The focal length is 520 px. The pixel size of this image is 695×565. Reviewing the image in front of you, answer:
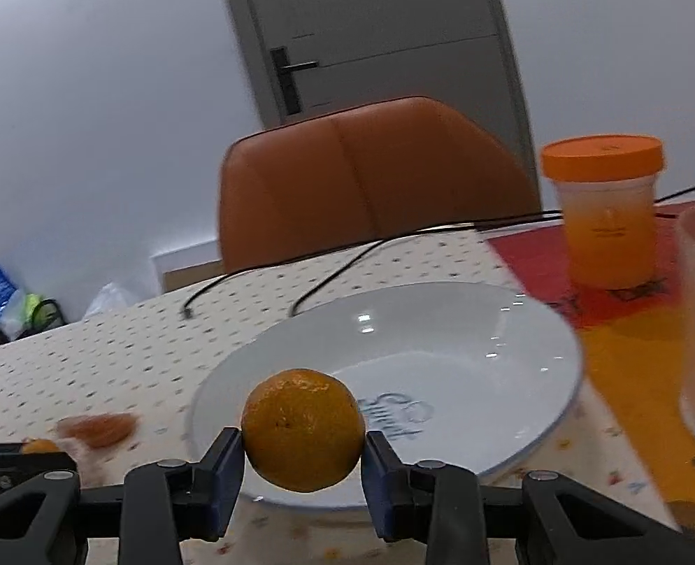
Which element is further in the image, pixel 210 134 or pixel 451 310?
pixel 210 134

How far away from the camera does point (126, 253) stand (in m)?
1.830

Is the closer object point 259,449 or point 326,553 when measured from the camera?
point 259,449

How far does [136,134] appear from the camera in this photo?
1.693m

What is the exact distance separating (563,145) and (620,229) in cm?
8.3

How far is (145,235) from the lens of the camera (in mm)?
1812

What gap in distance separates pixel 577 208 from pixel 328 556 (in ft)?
0.980

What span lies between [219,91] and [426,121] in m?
1.114

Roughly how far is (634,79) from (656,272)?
921 mm

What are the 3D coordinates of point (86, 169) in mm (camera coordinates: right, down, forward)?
(-949, -430, 1722)

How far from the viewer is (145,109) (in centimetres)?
166.6

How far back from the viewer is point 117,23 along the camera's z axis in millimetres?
1552

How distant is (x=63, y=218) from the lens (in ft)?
5.826

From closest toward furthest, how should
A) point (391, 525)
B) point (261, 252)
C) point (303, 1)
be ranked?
1. point (391, 525)
2. point (261, 252)
3. point (303, 1)

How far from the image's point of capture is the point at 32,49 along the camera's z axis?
5.101 ft

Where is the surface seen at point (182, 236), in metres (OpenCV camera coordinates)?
(-0.591, -0.170, 1.819)

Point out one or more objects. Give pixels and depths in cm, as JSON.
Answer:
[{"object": "white plate", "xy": [466, 344], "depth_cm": 31.6}]

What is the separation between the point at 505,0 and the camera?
59.53 inches
